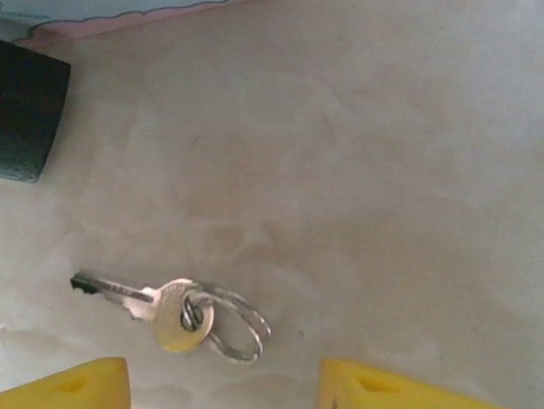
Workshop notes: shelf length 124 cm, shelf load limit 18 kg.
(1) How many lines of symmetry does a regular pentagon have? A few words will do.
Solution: Five lines of symmetry
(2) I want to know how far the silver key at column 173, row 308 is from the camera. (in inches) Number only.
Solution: 4.8
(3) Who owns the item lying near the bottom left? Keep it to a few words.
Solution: Can't tell from the photo.
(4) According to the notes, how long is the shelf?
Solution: The shelf is 124 cm long.
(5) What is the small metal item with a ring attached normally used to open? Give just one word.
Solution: Locks
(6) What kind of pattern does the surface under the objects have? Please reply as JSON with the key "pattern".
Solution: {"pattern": "mottled, marble-like"}
